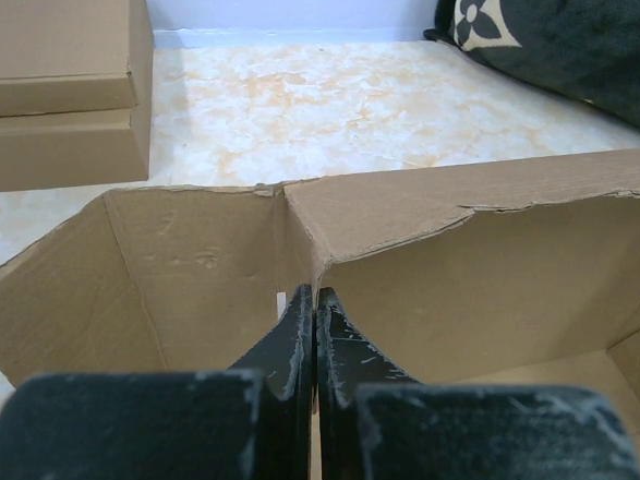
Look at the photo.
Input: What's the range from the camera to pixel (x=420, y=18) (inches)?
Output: Maybe 24.3 in.
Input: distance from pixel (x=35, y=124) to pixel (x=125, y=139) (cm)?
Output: They're about 6.7 cm apart.
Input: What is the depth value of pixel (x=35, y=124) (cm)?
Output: Close to 33.4 cm.
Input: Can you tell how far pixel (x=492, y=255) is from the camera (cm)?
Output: Depth: 22.4 cm.
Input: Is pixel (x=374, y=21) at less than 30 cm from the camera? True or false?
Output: false
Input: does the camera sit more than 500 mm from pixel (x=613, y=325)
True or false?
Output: false
